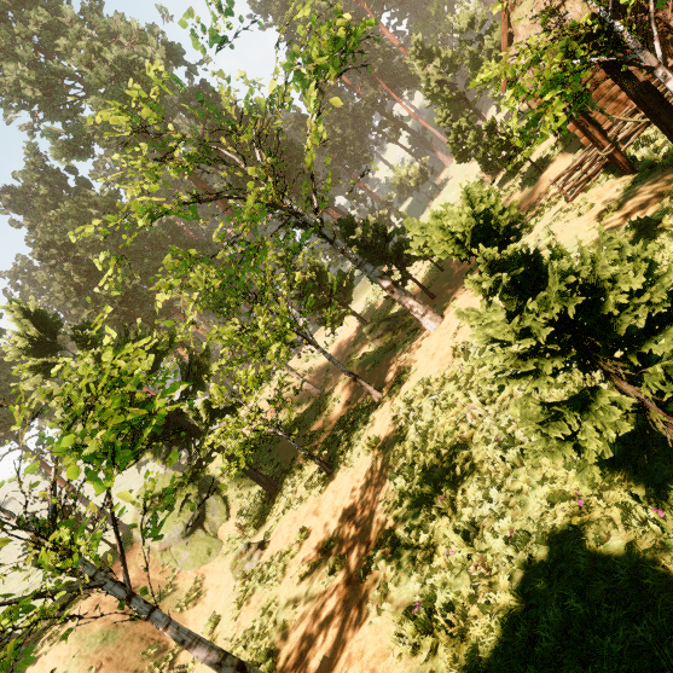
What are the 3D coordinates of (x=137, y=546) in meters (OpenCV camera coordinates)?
(-10.21, 10.87, 20.18)

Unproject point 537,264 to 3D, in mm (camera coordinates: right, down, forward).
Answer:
(1767, -632, 3321)

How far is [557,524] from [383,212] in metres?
47.4

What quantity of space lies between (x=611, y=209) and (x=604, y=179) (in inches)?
138

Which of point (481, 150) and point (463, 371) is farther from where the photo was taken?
point (481, 150)

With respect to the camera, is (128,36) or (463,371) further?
(128,36)

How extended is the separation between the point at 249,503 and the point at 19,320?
522 inches

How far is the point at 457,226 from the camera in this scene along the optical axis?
2758 millimetres

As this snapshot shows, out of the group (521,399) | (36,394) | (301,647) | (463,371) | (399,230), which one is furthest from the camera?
(399,230)

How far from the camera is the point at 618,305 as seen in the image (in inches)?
106

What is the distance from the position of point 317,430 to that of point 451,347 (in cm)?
1088

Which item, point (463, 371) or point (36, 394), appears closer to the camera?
point (463, 371)

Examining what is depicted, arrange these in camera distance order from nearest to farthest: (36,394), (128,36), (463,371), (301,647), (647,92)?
(647,92), (301,647), (463,371), (36,394), (128,36)

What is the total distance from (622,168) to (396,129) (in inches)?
2059

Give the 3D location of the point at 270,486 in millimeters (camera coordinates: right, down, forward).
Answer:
(-3267, 7519, 19309)

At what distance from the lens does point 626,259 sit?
2.85m

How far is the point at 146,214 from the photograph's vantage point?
12.9 metres

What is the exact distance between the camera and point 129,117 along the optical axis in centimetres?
1350

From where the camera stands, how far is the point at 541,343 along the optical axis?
9.25 ft

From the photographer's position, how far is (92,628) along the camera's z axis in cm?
1546

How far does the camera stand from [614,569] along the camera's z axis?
3547 mm

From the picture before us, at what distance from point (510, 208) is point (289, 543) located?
12497 mm

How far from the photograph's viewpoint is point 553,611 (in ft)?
11.7
